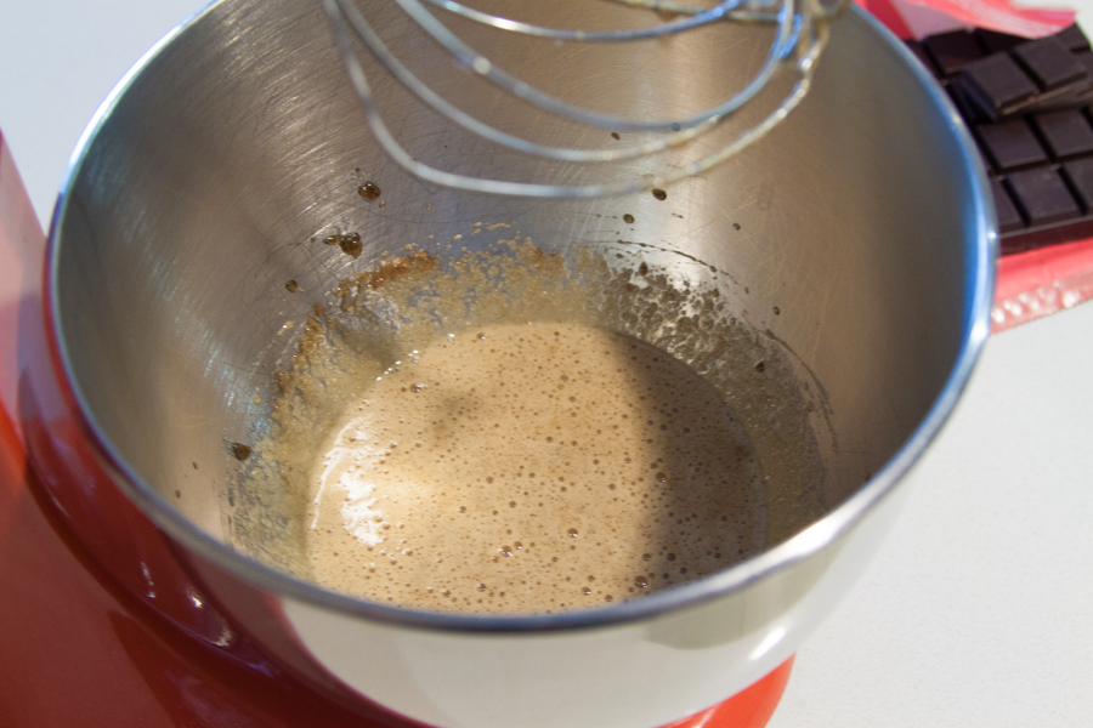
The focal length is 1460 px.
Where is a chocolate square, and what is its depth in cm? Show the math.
Pixel: (997, 85)
Opposite edges: (961, 74), (1035, 95)
Size in the image = √((1035 − 961)² + (95 − 74)²) = 77 px
Real size ≈ 2.3 cm
Depth = focal length × real size ÷ size in the image = 1460 × 2.3 ÷ 77 = 43.6 cm
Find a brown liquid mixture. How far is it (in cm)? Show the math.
Pixel: (511, 437)
Opposite edges: (254, 451), (817, 413)
Size in the image = √((817 − 254)² + (451 − 413)²) = 564 px
Real size ≈ 15.2 cm
Depth = focal length × real size ÷ size in the image = 1460 × 15.2 ÷ 564 = 39.3 cm
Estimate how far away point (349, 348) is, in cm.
40.8
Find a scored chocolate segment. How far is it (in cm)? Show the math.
Pixel: (1043, 197)
Opposite edges: (1009, 175), (1080, 216)
Size in the image = √((1080 − 1009)² + (216 − 175)²) = 82 px
Real size ≈ 2.4 cm
Depth = focal length × real size ÷ size in the image = 1460 × 2.4 ÷ 82 = 42.7 cm
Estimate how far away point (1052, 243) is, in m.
0.433
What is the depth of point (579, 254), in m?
0.418
